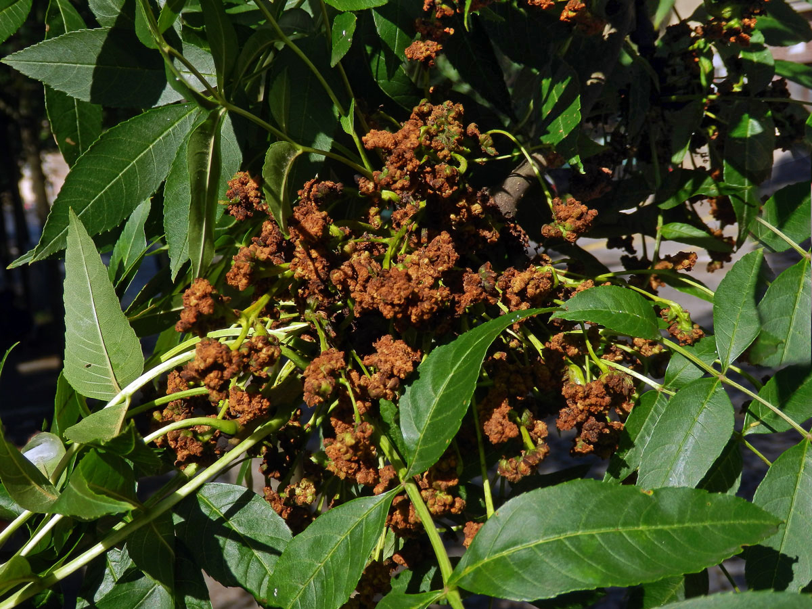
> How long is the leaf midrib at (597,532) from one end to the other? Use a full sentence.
The longest side of the leaf midrib at (597,532) is approximately 92 millimetres.
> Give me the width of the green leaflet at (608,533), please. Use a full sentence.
For the green leaflet at (608,533), the width is 29 millimetres.
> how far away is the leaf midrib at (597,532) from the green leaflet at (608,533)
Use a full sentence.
The real-world distance between the green leaflet at (608,533) and the leaf midrib at (597,532) is approximately 3 millimetres.
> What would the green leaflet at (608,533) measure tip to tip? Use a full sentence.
The length of the green leaflet at (608,533) is about 88 millimetres.
